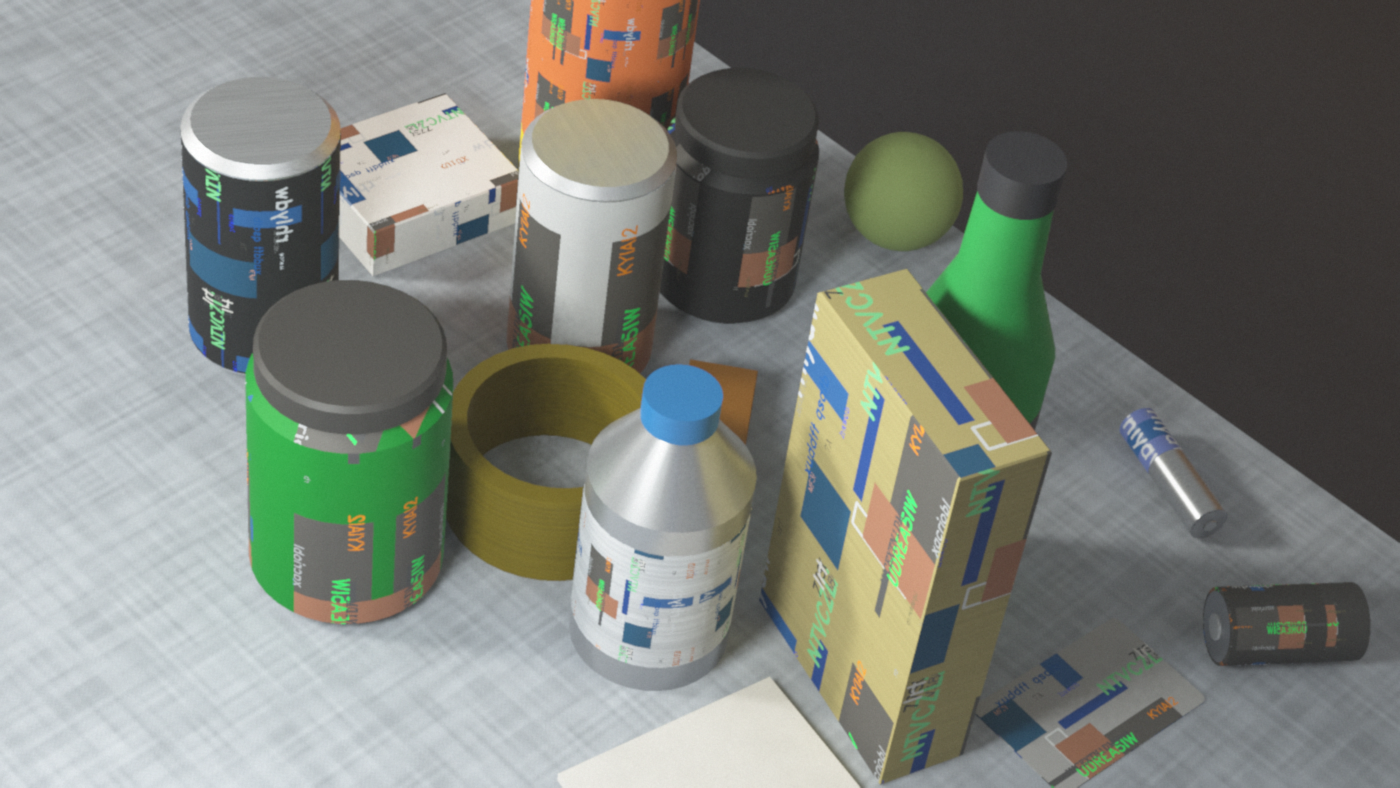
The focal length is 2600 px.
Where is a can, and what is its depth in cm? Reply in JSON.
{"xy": [256, 207], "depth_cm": 107.3}
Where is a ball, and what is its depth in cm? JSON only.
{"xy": [903, 191], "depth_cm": 121.4}
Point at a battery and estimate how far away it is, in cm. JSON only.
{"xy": [1173, 473], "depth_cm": 114.4}
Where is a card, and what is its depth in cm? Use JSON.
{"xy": [1088, 705], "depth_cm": 106.6}
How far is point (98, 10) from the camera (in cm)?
131.9
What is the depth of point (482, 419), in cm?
111.1
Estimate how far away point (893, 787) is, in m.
1.026
